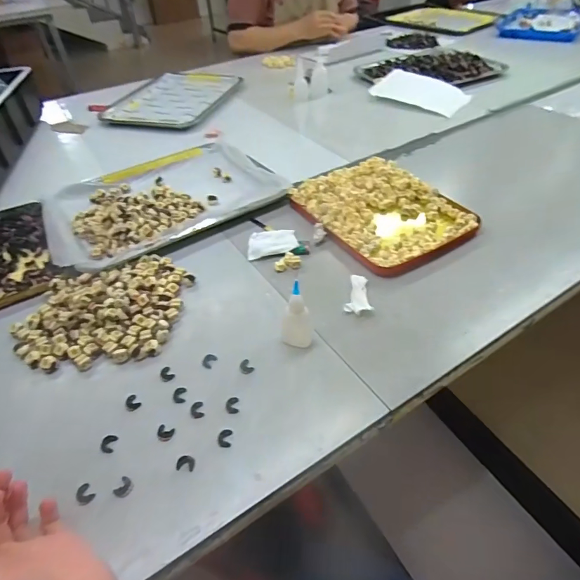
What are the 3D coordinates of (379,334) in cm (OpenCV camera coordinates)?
(10.4, 5.2, 46.8)

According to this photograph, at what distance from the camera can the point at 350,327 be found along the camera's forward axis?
0.475 metres

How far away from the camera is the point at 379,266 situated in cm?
52.8

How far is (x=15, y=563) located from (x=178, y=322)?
0.264 m

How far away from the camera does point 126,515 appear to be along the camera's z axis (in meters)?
0.333

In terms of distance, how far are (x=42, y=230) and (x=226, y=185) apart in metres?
0.302

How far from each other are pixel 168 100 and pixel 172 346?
84.1cm

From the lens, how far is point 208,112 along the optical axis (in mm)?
961

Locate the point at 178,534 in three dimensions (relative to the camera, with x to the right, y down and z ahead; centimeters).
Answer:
(-8.9, 19.6, 32.4)

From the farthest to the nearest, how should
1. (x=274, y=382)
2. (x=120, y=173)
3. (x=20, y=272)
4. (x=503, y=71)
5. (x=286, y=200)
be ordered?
(x=503, y=71) > (x=120, y=173) > (x=286, y=200) > (x=20, y=272) > (x=274, y=382)

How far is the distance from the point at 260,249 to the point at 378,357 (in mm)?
230

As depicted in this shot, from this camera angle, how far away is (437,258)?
0.540 metres

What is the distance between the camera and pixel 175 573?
31.4 centimetres

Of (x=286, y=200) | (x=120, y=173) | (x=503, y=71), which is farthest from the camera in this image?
(x=503, y=71)

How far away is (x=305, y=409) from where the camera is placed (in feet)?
1.320

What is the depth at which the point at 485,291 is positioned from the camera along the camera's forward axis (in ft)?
1.673

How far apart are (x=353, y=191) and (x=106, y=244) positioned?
389 mm

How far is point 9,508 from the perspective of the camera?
311mm

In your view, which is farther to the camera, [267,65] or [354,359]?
[267,65]

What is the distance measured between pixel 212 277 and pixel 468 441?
92.7 centimetres

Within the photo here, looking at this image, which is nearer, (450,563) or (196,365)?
(196,365)

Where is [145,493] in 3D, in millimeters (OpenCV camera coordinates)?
(-123, 174, 345)

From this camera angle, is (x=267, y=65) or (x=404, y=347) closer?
(x=404, y=347)
